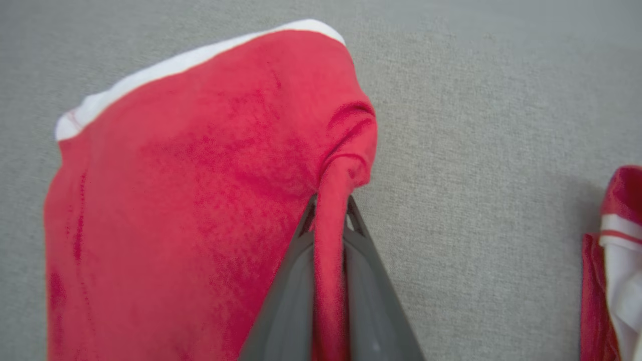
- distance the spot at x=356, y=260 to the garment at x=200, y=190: 104 mm
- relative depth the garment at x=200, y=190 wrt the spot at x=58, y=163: -24 mm
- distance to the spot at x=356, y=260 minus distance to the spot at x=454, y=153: -100 mm
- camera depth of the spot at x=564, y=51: 211 mm
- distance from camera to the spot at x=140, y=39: 197 mm
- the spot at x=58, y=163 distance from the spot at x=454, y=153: 270 mm
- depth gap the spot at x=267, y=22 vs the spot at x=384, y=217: 51 mm
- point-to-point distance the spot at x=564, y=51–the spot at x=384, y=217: 235 mm
